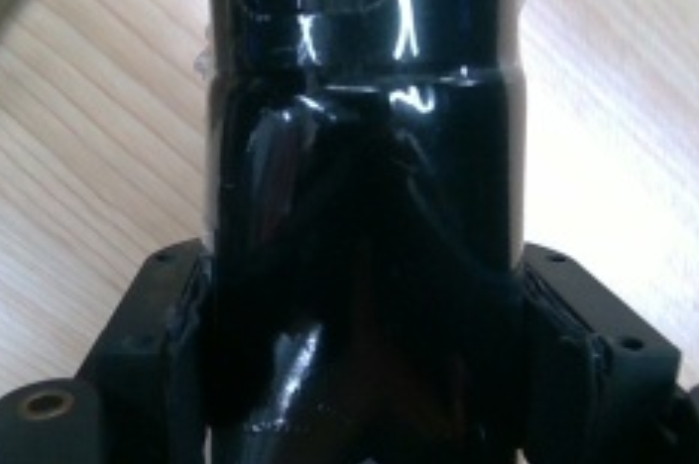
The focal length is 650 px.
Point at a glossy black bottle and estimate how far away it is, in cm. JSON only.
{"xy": [367, 93], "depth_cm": 7.3}
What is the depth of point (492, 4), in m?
0.074
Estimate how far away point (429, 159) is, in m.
0.073
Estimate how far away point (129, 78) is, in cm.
19.6
